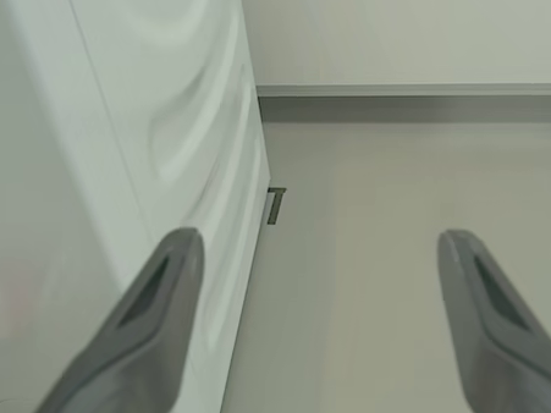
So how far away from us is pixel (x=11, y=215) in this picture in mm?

348 millimeters

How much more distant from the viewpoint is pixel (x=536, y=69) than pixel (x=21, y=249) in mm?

582 millimeters

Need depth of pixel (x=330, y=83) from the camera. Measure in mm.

1017 millimeters

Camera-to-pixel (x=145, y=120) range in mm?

431 millimeters

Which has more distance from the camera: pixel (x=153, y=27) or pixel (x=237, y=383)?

pixel (x=237, y=383)

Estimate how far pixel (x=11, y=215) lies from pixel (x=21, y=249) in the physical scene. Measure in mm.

26 millimeters

